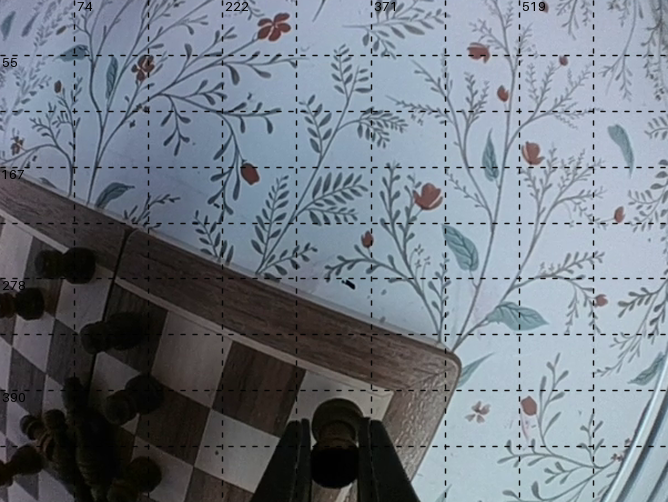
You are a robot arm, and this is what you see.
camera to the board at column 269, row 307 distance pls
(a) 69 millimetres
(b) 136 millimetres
b
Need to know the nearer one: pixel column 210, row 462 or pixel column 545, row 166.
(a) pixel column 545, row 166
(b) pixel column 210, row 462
b
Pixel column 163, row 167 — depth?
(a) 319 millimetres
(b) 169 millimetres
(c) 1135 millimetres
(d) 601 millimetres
b
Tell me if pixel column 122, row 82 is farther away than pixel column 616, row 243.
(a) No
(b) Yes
b
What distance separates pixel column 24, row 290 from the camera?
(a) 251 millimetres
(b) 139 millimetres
b
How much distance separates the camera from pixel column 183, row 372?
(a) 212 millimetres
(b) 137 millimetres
b
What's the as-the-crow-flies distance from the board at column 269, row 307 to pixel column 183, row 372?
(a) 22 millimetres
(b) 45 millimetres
b
